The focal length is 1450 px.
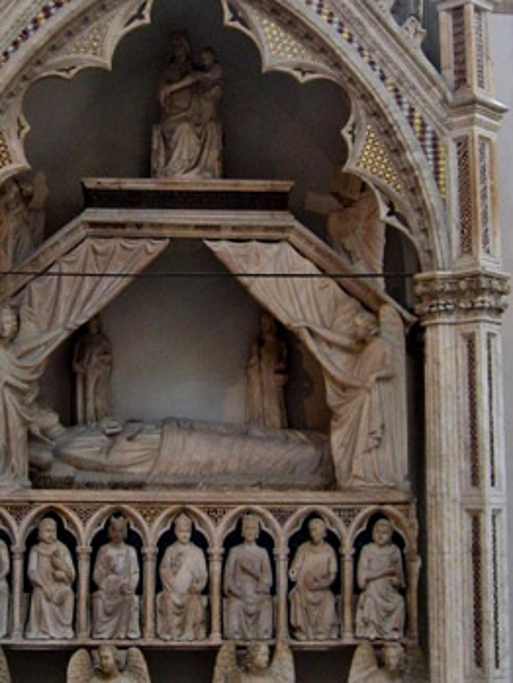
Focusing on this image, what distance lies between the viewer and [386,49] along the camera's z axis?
24.8ft

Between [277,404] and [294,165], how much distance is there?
1.48 m

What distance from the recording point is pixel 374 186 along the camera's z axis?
7.60 metres

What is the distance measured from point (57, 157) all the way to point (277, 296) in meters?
1.74

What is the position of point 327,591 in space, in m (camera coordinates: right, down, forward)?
(0.37, 1.30, 7.61)

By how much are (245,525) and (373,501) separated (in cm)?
68

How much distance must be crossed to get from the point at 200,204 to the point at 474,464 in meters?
2.07

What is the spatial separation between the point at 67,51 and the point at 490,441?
117 inches

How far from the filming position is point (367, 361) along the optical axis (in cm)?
777

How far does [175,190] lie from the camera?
26.1 ft

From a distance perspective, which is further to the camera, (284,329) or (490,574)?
(284,329)

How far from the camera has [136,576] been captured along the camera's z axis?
24.8 feet

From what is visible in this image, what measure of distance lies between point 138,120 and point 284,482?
242 centimetres

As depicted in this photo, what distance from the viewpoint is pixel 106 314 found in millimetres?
8580

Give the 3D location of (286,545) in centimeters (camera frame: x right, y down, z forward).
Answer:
(16, 106, 762)

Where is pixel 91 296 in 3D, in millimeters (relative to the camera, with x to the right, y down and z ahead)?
(-895, -244, 7814)

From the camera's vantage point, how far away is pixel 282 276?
7.90 metres

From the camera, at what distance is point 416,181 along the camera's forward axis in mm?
7530

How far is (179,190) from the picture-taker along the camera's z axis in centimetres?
797
